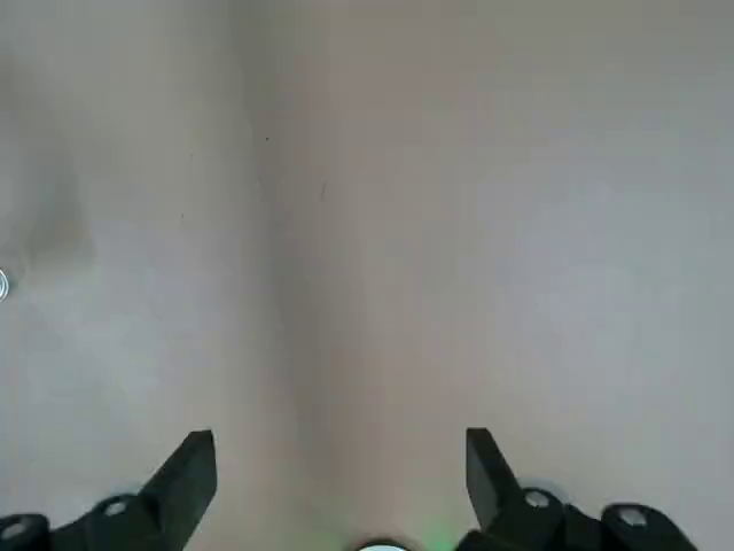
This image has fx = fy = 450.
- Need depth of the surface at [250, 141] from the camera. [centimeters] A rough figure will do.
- 58 cm
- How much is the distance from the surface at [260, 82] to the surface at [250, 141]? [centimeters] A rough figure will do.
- 7 cm
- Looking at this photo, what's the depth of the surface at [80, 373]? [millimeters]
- 651 mm
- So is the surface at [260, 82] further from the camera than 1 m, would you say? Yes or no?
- no
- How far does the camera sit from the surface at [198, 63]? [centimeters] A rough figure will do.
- 56 cm
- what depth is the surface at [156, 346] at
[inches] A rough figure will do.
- 25 in
